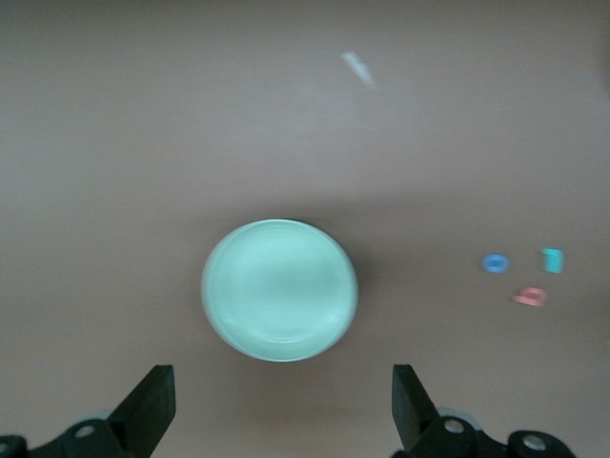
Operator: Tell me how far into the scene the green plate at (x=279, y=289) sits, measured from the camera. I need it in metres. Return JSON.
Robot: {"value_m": 0.50}
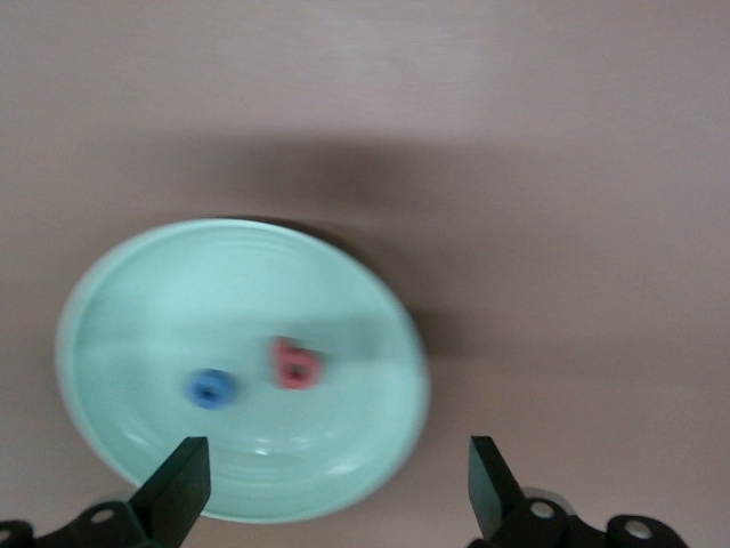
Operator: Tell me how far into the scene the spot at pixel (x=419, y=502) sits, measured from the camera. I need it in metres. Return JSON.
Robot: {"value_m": 0.31}
